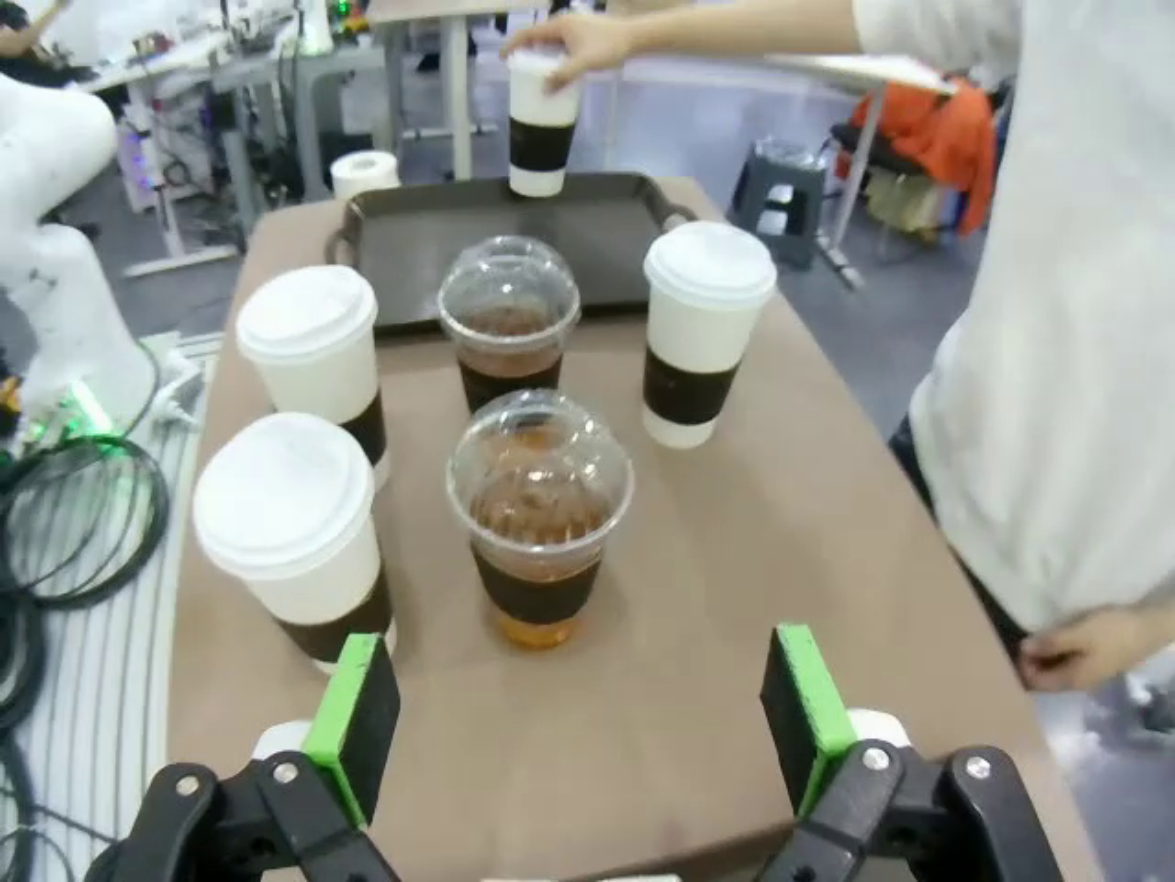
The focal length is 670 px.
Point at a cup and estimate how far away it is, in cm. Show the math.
Pixel: (540, 476)
Endpoints: (447, 479), (602, 546)
Size in the image = sqrt((602 - 447)**2 + (546 - 479)**2) = 169 px
True size ~ 7.9 cm
Distance = focal length * true size / size in the image = 670 * 7.9 / 169 = 31.3 cm
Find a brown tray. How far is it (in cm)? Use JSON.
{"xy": [406, 234], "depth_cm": 72.8}
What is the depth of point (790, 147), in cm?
224.6
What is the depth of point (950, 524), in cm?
57.1
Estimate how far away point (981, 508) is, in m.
0.526
